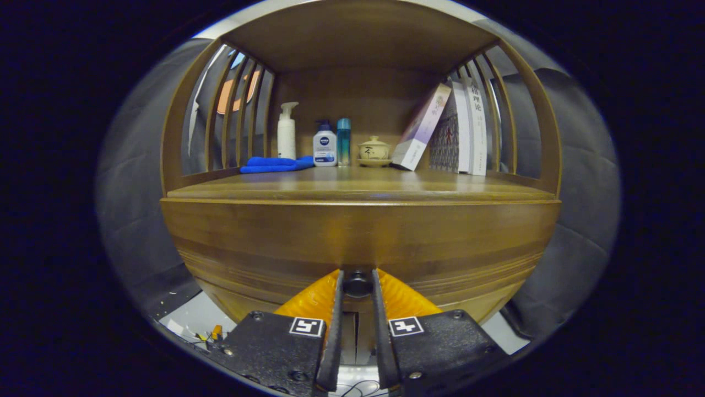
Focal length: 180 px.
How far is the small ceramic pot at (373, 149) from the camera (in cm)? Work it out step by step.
Real span ≈ 6.8 cm
Edges: (359, 147), (389, 148)
Span in the image = sqrt((389 - 359)^2 + (148 - 147)^2) = 30 px
Depth = focal length * real span / span in the image = 180 * 6.8 / 30 = 40.8 cm
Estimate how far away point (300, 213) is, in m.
0.136
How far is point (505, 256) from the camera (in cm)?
14.9
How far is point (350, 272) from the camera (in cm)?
14.9
